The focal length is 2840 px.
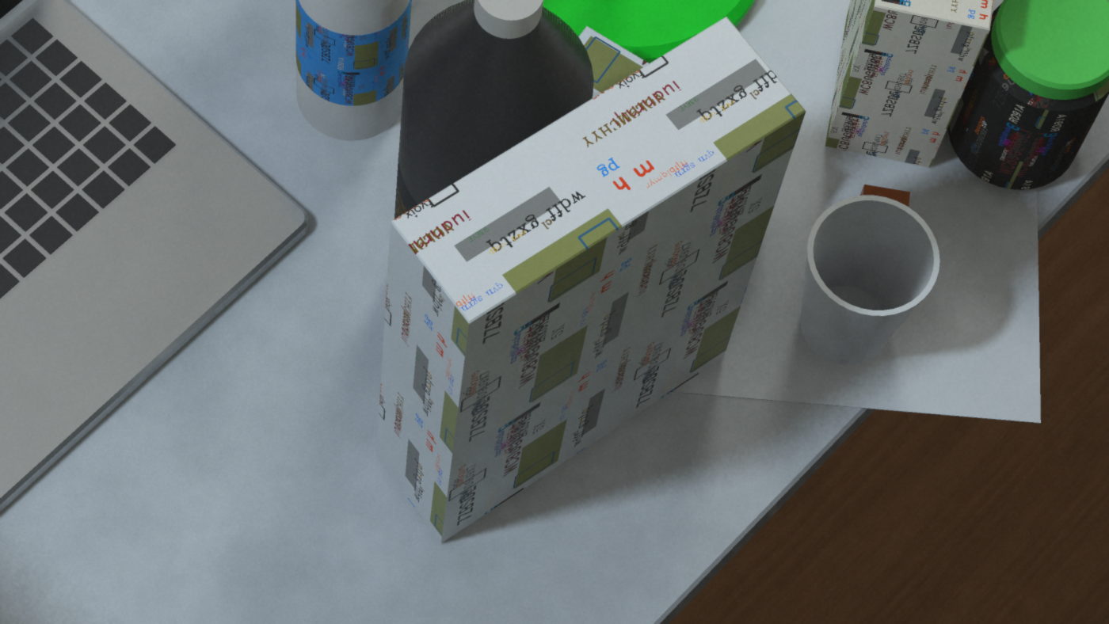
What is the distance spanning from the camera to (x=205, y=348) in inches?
58.80

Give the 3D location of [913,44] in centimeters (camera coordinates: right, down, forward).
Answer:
(18.5, -13.8, 146.0)

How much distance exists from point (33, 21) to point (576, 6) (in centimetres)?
29.8

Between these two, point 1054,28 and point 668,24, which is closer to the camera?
point 1054,28

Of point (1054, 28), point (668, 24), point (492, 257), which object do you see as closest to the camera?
point (492, 257)

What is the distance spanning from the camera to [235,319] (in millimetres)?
1502

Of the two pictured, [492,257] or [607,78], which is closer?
[492,257]

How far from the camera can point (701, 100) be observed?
1.261 meters

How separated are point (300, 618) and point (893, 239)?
365 millimetres

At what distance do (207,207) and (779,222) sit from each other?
0.310m

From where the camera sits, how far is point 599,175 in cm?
124.1

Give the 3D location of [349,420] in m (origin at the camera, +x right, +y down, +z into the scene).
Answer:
(-0.107, 0.057, 1.483)

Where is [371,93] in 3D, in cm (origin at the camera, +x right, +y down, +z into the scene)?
(-9.7, -11.6, 150.8)

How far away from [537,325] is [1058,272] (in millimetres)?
1172

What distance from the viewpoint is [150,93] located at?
154.0 cm

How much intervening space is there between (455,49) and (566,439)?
26.1cm

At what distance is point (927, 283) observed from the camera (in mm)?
1446

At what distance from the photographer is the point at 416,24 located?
5.200 ft

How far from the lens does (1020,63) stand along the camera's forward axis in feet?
4.819

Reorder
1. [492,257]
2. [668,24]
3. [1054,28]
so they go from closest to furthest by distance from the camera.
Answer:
[492,257] < [1054,28] < [668,24]

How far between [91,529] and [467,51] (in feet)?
1.158

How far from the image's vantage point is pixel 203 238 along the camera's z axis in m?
1.507

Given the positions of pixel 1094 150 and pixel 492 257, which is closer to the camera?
pixel 492 257
